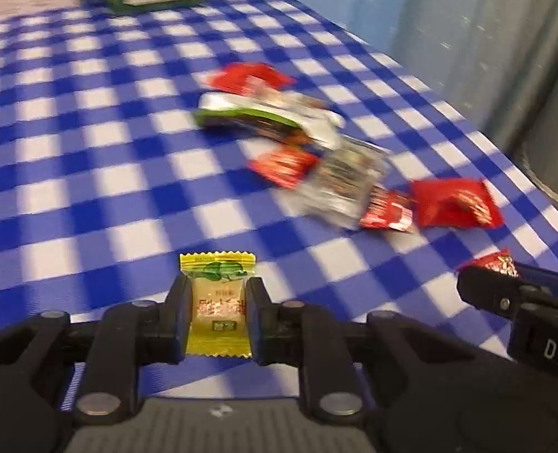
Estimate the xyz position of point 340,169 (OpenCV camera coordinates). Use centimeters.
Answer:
(4.2, -3.8, 27.9)

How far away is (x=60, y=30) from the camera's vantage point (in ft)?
1.29

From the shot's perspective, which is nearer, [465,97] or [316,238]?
[316,238]

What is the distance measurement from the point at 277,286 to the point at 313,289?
2.1 cm

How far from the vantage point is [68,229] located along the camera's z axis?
232 mm

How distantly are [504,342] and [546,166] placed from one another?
1.05 meters

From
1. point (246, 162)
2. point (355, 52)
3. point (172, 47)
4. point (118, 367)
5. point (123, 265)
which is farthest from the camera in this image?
point (355, 52)

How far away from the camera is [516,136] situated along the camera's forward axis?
1176 mm

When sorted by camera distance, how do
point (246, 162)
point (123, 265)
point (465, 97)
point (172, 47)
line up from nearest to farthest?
point (123, 265)
point (246, 162)
point (172, 47)
point (465, 97)

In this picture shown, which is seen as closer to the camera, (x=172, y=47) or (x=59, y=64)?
(x=59, y=64)

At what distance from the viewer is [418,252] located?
0.885ft

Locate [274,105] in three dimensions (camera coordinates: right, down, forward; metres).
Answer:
(-0.002, -0.096, 0.321)

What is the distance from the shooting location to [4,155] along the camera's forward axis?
0.26 m

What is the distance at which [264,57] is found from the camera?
0.41 meters

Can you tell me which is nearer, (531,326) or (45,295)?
(531,326)

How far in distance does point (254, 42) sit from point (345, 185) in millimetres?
240

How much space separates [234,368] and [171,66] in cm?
29.5

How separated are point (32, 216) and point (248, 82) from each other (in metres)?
0.20

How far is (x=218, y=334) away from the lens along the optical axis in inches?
5.43

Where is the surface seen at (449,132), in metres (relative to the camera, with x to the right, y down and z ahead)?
(0.170, -0.087, 0.377)

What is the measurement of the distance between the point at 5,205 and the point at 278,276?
184 millimetres

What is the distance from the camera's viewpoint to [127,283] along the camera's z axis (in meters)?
0.22

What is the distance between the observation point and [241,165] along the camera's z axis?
0.30 m
